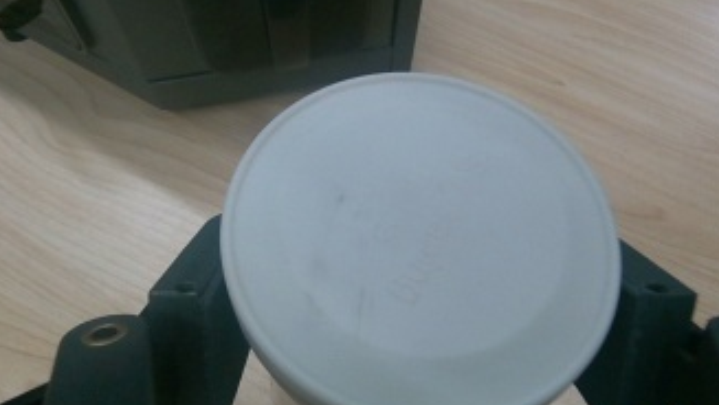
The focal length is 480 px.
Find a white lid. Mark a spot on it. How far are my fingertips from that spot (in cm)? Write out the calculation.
Where the fingertips would meet: pixel (391, 235), depth: about 11.2 cm
White lid: pixel (421, 245), depth: about 6.6 cm
Forward = object depth - fingertip depth = 6.6 - 11.2 = -4.6 cm
Right of the fingertips: about 0.1 cm
Down from the fingertips: about -0.1 cm
Distance = sqrt(forward^2 + right^2 + down^2) = sqrt((-4.6)^2 + 0.1^2 + (-0.1)^2) = 4.6 cm
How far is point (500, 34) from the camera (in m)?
0.29
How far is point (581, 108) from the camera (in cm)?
26.0
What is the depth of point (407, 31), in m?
0.23
